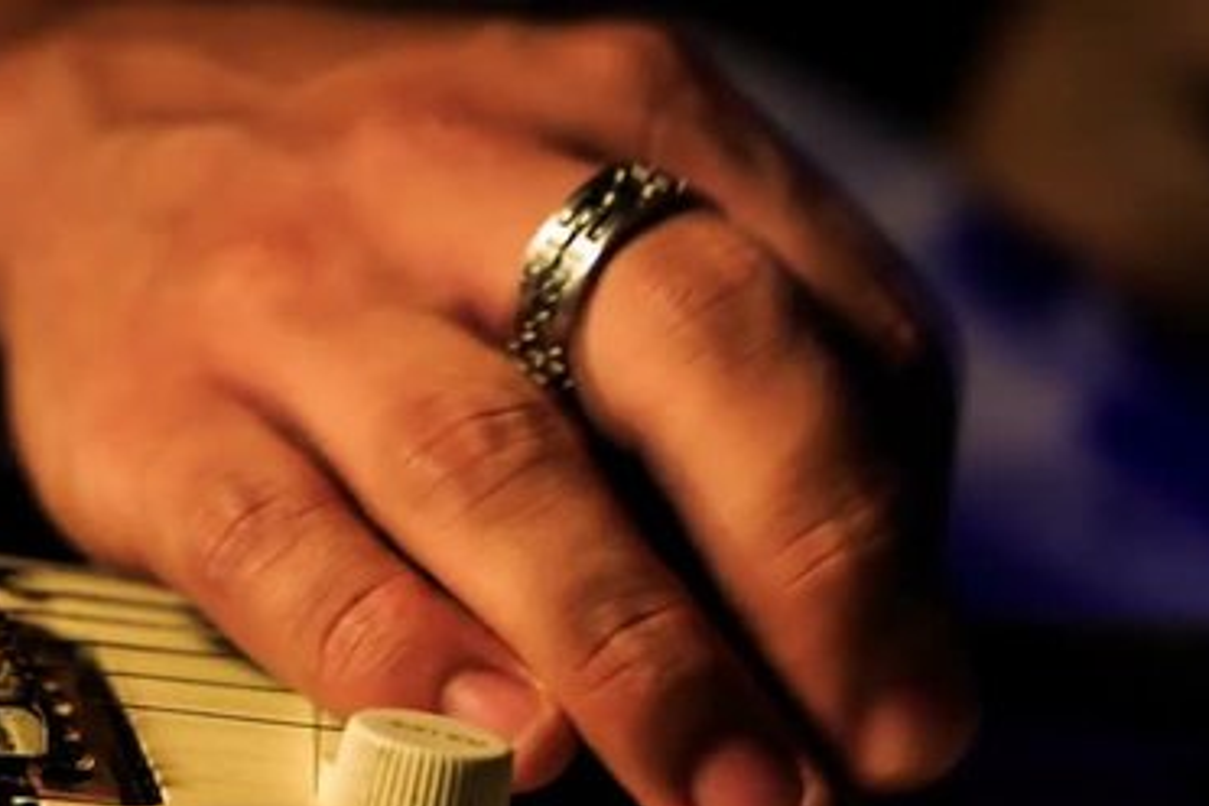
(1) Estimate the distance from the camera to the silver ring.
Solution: ~18.0 inches
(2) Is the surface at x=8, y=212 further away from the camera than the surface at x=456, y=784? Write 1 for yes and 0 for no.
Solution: 1
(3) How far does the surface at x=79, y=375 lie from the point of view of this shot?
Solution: ~19.5 inches
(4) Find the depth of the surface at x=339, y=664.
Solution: ~17.3 inches
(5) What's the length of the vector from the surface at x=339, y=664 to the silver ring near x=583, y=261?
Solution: ~2.1 inches
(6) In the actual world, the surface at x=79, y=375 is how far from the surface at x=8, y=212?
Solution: ~2.6 inches
